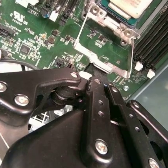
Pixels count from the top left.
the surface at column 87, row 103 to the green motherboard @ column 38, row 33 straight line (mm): 130
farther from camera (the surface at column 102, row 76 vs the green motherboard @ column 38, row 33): green motherboard @ column 38, row 33
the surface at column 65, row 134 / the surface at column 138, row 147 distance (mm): 34
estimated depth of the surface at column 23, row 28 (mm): 182
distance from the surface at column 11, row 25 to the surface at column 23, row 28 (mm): 14
